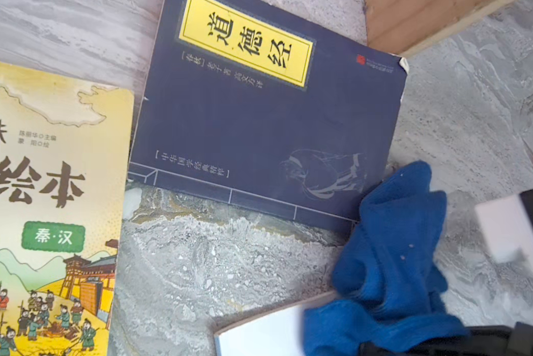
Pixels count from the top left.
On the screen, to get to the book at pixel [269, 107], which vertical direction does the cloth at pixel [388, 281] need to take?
up

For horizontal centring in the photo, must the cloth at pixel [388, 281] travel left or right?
left

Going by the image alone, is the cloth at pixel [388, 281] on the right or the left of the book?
right

